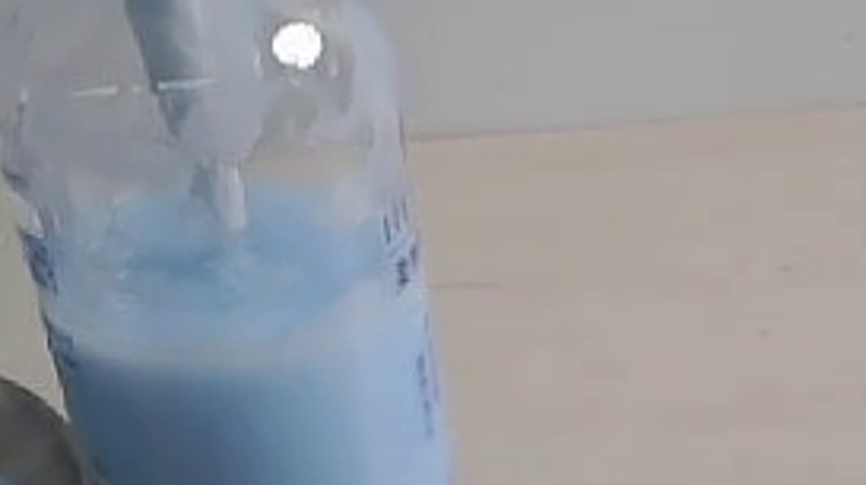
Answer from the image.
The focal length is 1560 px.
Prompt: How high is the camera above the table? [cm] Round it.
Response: 28 centimeters

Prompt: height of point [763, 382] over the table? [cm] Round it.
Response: 0 centimeters

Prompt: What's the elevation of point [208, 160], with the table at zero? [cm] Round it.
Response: 15 centimeters

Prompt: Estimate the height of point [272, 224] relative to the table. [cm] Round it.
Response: 14 centimeters

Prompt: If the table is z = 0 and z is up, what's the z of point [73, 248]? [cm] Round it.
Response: 14 centimeters

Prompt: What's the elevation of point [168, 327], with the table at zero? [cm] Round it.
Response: 12 centimeters

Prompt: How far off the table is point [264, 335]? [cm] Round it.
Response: 12 centimeters

